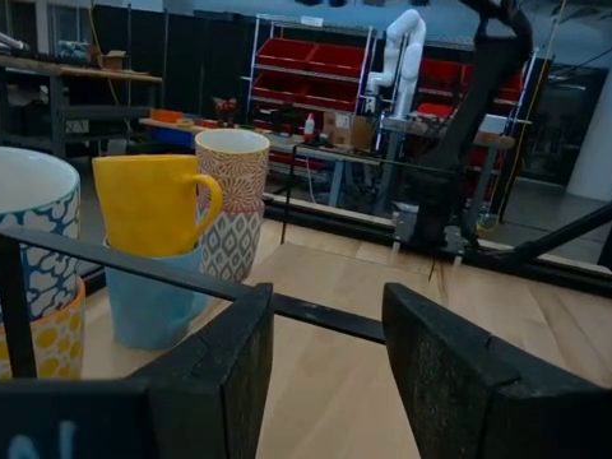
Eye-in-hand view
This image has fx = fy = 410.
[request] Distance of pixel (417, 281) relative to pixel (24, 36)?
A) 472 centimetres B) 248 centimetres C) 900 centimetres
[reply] A
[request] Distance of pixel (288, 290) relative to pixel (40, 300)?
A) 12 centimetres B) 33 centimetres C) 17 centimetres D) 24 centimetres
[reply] B
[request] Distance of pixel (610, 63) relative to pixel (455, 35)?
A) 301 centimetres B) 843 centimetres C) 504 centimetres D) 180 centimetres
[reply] D
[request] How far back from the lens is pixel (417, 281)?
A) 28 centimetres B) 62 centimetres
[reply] B
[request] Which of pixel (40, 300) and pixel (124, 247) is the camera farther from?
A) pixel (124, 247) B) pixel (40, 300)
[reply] A
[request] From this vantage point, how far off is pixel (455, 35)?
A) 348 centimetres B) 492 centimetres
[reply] A
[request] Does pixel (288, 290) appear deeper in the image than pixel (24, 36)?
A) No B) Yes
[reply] A
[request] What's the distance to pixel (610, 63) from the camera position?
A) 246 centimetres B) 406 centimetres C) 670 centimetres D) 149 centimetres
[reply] B
